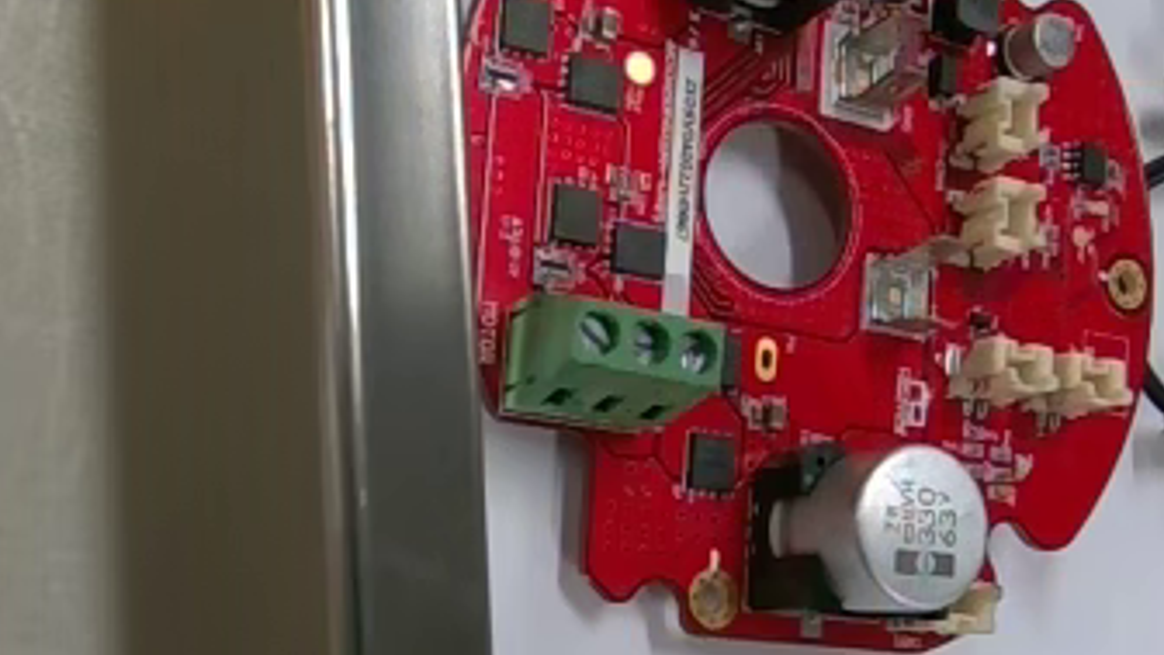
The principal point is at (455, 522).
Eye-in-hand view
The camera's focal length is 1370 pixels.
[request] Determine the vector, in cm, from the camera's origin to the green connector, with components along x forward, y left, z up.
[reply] (11.6, -0.8, 1.4)
